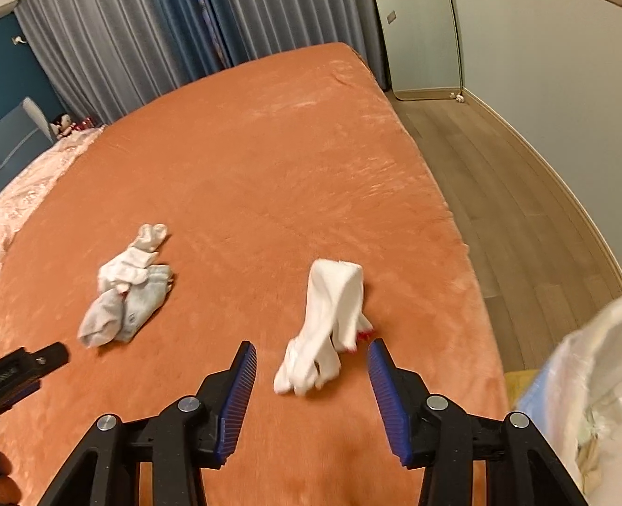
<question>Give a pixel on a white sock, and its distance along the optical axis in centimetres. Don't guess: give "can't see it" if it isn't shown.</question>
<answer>x=329, y=332, 17 centimetres</answer>
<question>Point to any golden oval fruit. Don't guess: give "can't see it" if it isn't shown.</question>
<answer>can't see it</answer>
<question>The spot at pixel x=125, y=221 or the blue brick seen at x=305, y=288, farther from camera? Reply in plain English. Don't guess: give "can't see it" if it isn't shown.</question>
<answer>can't see it</answer>
